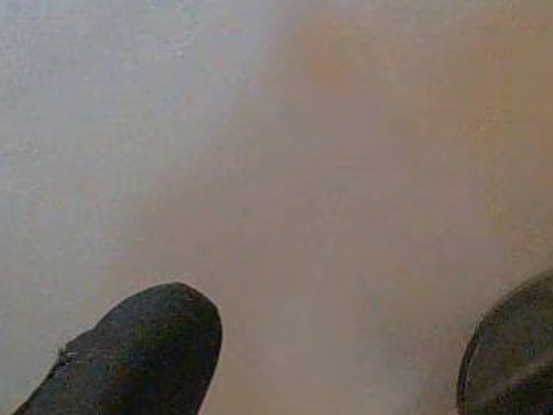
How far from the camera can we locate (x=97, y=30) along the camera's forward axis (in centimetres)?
35.7

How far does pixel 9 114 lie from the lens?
368 millimetres

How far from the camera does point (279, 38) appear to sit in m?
0.387

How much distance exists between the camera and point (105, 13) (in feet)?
1.159

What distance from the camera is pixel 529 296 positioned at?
0.660m

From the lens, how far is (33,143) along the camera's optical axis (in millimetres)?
382

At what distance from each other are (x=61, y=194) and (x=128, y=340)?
34.3 centimetres

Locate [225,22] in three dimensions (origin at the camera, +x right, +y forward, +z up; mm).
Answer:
(-26, 373, 97)

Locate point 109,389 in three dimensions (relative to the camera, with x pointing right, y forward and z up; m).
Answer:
(-0.017, 0.071, -0.019)

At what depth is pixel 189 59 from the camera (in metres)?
0.380

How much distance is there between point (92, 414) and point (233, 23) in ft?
1.080

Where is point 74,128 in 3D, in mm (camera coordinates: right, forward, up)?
(-108, 385, 41)

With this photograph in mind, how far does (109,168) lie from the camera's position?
1.332 feet

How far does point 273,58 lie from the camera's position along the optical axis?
39.3 cm
